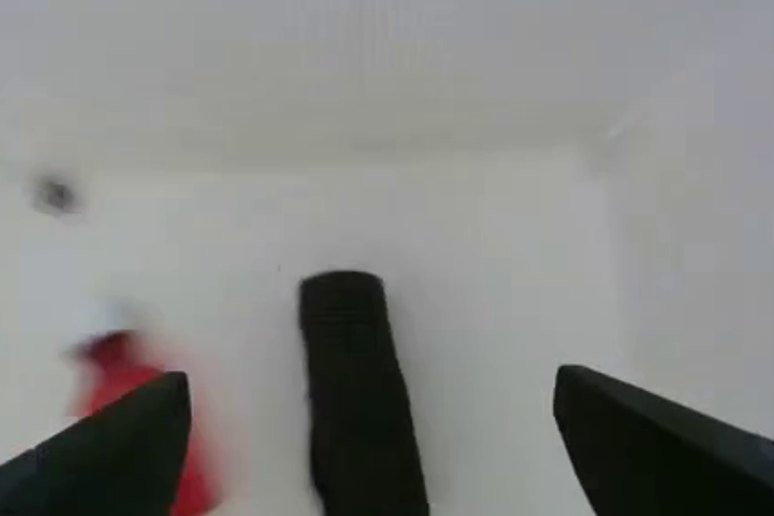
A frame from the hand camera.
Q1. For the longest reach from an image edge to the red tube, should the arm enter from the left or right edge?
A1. right

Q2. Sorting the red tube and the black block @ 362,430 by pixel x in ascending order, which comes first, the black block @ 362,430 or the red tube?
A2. the red tube

